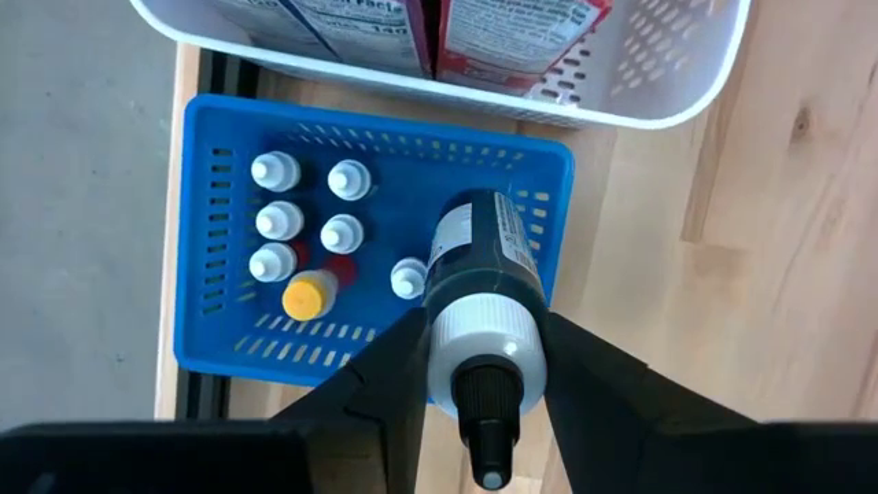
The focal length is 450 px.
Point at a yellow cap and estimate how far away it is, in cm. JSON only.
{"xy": [309, 294], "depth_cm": 17.1}
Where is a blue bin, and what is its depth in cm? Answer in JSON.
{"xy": [220, 218], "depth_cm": 19.4}
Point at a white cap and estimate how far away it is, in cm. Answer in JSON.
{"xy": [479, 330], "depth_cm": 9.5}
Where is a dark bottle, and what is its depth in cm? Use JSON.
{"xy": [478, 254], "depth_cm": 11.9}
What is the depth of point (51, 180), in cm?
105.7
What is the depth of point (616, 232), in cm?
23.2
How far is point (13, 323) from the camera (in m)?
1.11
